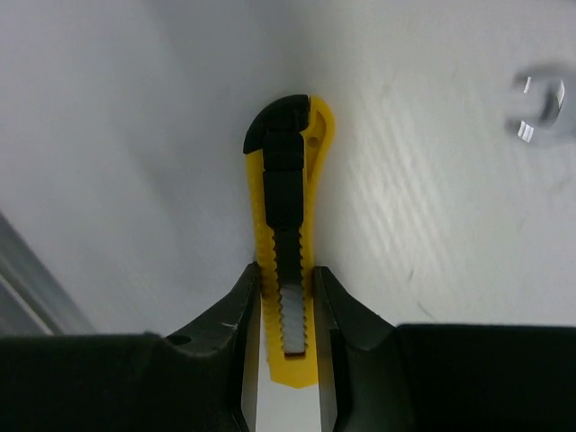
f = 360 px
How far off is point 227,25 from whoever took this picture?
~12.3 cm.
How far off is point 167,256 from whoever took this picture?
~15.4 cm.
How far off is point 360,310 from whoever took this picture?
~9.5 cm.
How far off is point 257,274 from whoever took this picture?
~13.5 cm.
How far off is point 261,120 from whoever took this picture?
~12.0 cm.
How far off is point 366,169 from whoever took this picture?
~13.7 cm.
